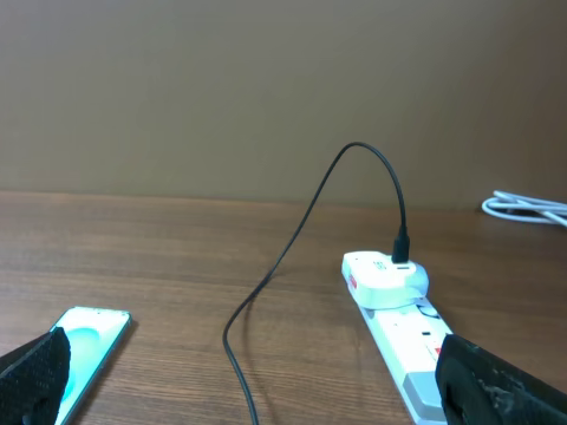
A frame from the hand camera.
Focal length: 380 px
If the gripper moves 10 cm in the direction it points, is it still short of the phone, or not? True or false? True
The gripper must shift which way to line up with the phone, left or right? Left
